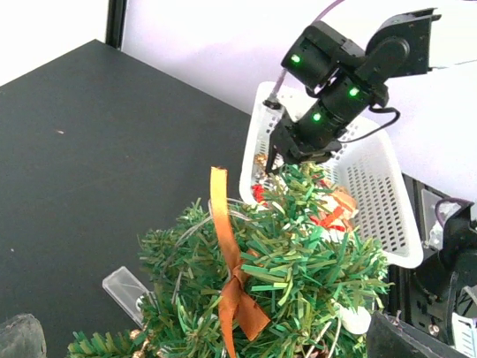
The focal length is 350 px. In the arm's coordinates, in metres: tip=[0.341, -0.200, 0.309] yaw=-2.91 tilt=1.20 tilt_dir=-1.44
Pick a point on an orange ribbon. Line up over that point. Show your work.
Orange ribbon: pixel (231, 265)
Where the gripper would land: below the picture
Gap right in the picture ≈ 0.032 m
Gap up in the picture ≈ 0.074 m
Picture right, in the arm's axes = (cos(yaw), sin(yaw)) = (cos(-2.91), sin(-2.91)) = (-0.973, -0.230)
Picture up, in the arm's axes = (-sin(yaw), cos(yaw)) = (0.230, -0.973)
Move = gap right × picture right + gap up × picture up = 0.032 × (-0.973, -0.230) + 0.074 × (0.230, -0.973) = (-0.014, -0.079) m
Target = tip + move = (0.341, -0.200) + (-0.014, -0.079) = (0.327, -0.279) m
Distance to move = √((-0.014)² + (-0.079)²) = 0.080 m
Lined up already (within 0.02 m)? 0.080 ≥ 0.02, so no
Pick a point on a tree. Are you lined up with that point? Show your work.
Tree: pixel (292, 265)
Where the gripper would land: below the picture
Gap right in the picture ≈ 0.047 m
Gap up in the picture ≈ 0.050 m
Picture right, in the arm's axes = (cos(yaw), sin(yaw)) = (cos(-2.91), sin(-2.91)) = (-0.973, -0.230)
Picture up, in the arm's axes = (-sin(yaw), cos(yaw)) = (0.230, -0.973)
Move = gap right × picture right + gap up × picture up = 0.047 × (-0.973, -0.230) + 0.050 × (0.230, -0.973) = (-0.034, -0.059) m
Target = tip + move = (0.341, -0.200) + (-0.034, -0.059) = (0.307, -0.259) m
Distance to move = √((-0.034)² + (-0.059)²) = 0.068 m
Lined up (within 0.02 m)? 0.068 ≥ 0.02, so no
